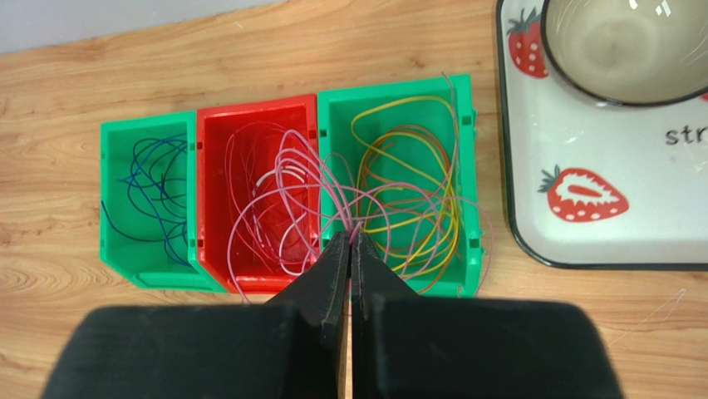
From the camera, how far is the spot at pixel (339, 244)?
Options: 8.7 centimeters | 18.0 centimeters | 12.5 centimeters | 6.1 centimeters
12.5 centimeters
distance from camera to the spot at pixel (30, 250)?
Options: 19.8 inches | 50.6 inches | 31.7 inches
19.8 inches
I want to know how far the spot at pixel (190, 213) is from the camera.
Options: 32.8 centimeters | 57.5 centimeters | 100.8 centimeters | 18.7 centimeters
32.8 centimeters
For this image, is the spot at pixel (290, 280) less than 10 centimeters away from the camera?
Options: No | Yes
No
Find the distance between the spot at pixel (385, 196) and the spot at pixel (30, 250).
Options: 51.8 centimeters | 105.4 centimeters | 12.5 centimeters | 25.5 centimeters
51.8 centimeters
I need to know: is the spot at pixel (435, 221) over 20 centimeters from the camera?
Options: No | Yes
Yes
